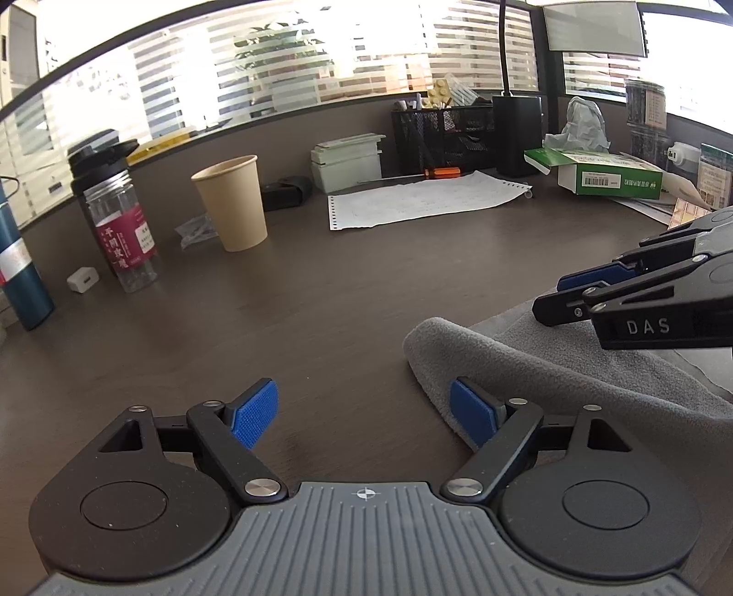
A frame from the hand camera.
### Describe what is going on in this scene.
A black and grey gripper with blue pads is held over a dark desk, and another gripper on the right is at a grey cloth. Around the back of the desk are bottles, a paper cup, a sheet of paper, a mesh holder and a box. Behind them is a low partition, with bright windows and blinds beyond.

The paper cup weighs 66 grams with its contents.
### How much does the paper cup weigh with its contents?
It weighs 66 grams.

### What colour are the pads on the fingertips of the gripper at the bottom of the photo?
The pads are blue.

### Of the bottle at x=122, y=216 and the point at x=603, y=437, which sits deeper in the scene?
The bottle at x=122, y=216.

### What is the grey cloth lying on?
The dark desk.

